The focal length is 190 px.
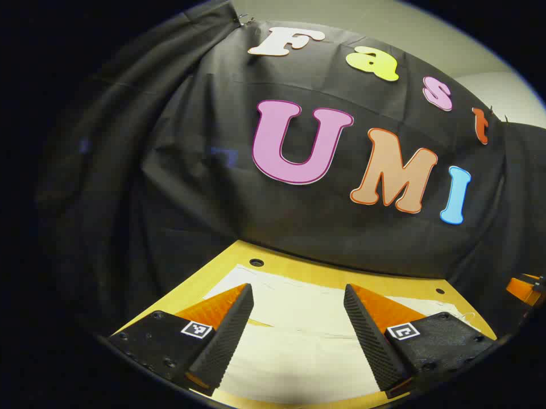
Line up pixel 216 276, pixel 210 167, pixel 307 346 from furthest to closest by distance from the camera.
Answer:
pixel 210 167 > pixel 216 276 > pixel 307 346

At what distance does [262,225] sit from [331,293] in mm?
359

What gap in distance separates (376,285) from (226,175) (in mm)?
712

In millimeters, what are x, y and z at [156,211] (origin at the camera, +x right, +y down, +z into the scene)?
(-493, 29, 648)

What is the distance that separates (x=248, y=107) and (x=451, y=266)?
1207 millimetres

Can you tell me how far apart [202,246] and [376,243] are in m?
0.69

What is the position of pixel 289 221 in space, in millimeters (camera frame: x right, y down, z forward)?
(57, 70, 642)

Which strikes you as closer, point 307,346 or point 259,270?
point 307,346

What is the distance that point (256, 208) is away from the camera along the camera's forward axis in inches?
25.46

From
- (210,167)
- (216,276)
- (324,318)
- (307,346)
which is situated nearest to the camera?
(307,346)

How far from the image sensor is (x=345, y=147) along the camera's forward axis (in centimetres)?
54.3

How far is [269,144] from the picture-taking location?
23.28 inches

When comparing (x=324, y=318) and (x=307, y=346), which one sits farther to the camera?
(x=324, y=318)

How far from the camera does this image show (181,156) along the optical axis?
24.50 inches

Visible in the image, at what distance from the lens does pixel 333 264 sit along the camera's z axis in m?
0.65

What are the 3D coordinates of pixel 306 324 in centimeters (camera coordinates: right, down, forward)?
(6.3, 30.9, 32.4)

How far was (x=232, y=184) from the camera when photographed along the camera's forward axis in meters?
0.64

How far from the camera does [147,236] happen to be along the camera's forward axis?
66.1 centimetres

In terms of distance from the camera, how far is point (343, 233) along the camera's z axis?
2.012 feet

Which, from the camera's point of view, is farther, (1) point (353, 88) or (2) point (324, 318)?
(1) point (353, 88)

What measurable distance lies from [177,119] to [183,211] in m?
0.42

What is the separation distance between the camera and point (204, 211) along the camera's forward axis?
67.1 centimetres

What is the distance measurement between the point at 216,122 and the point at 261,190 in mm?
341
